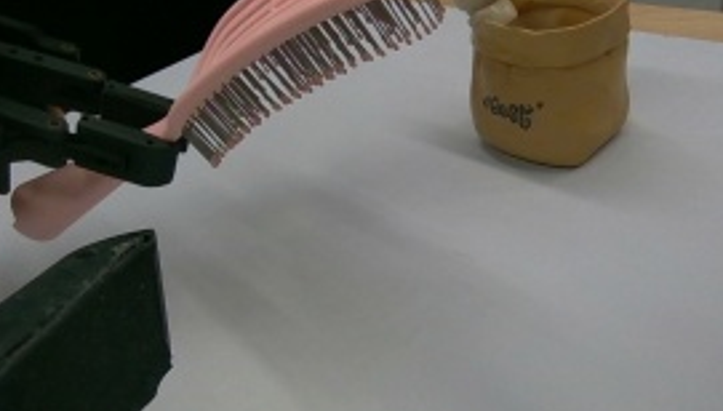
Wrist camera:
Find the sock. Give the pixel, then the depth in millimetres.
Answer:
I can't find the sock in this picture.
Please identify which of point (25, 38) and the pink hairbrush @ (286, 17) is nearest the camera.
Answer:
The pink hairbrush @ (286, 17).
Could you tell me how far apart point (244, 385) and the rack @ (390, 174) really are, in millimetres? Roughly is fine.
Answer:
I can't see the rack here.
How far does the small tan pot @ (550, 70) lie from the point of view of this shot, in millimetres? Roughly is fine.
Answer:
~267 millimeters.
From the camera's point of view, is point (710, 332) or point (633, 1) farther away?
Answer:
Point (633, 1).
